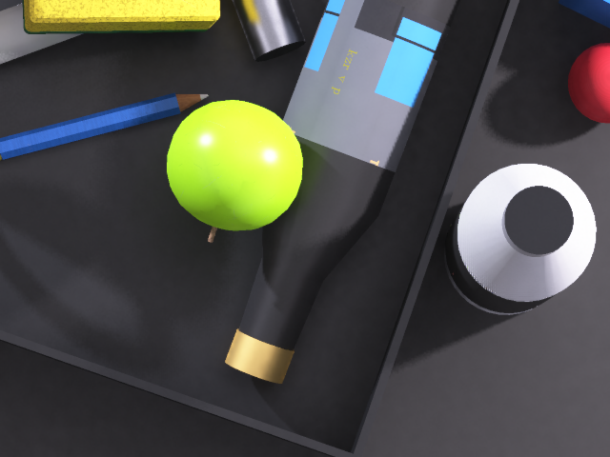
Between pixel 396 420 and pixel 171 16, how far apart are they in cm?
22.9

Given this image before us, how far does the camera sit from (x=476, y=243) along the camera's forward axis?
1.084m

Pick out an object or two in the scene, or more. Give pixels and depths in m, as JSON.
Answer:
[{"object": "bottle", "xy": [342, 159], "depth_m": 1.149}]

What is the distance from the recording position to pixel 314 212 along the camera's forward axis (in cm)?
115.3

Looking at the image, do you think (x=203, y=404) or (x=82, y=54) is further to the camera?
(x=82, y=54)

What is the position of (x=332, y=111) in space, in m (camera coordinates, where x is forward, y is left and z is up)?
(1.149, -0.013, 0.055)

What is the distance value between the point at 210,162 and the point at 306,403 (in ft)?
0.513

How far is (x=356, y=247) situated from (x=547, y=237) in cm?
18.0

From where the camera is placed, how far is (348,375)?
1200 mm

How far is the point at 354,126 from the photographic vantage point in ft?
3.765

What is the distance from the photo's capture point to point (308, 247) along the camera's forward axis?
116.0 centimetres

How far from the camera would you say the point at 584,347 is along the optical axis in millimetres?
1205

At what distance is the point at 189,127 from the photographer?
111.8 centimetres

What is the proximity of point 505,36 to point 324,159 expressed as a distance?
103 mm

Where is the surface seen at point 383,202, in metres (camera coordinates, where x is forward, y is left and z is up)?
(1.175, -0.038, 0.013)

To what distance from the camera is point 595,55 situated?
118.5 cm

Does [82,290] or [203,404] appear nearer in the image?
[203,404]
